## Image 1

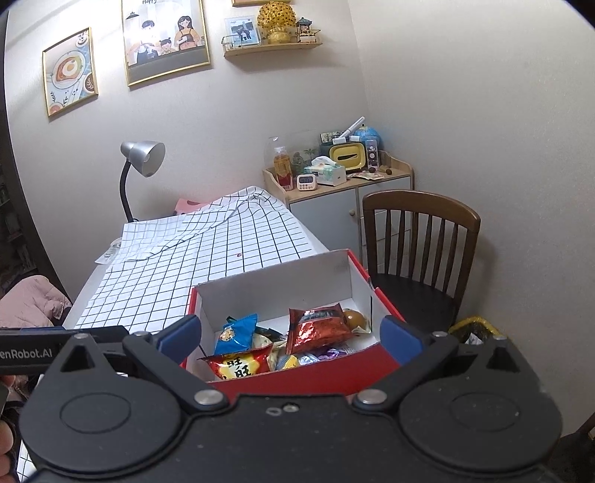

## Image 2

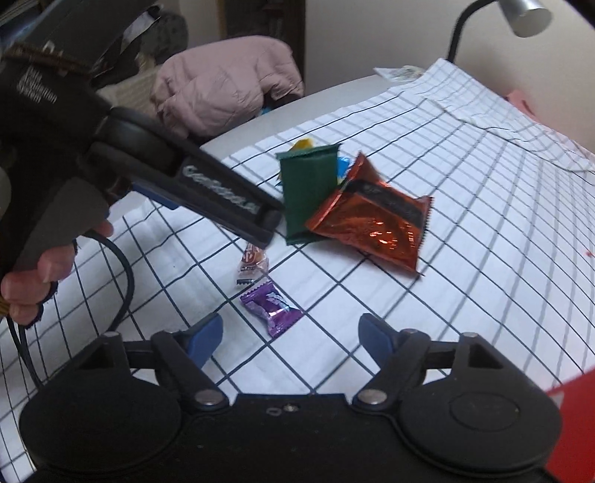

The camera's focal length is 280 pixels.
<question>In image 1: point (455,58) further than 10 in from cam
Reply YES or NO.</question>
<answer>YES</answer>
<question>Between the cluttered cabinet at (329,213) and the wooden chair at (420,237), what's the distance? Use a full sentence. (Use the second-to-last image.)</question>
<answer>Taking depth into account, the cluttered cabinet at (329,213) and the wooden chair at (420,237) are 14.9 in apart.</answer>
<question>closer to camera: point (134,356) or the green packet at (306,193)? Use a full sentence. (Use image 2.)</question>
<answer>Between point (134,356) and the green packet at (306,193), the one closer to the camera is point (134,356).</answer>
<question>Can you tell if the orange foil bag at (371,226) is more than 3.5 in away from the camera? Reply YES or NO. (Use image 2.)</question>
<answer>YES</answer>
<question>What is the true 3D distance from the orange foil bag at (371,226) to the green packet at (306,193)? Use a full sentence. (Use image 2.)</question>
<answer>Between the orange foil bag at (371,226) and the green packet at (306,193), the distance is 2.4 in.</answer>
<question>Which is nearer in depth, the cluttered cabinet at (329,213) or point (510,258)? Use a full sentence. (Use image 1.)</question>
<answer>Between the cluttered cabinet at (329,213) and point (510,258), the one more in the foreground is point (510,258).</answer>
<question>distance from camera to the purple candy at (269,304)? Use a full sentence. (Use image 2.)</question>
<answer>The camera sees the purple candy at (269,304) at a depth of 8.2 in.</answer>
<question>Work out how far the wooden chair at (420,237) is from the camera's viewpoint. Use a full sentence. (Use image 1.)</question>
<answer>The camera is separated from the wooden chair at (420,237) by 39.6 in.</answer>
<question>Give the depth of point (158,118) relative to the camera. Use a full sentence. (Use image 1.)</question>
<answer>The distance between the lens and point (158,118) is 40.6 in.</answer>
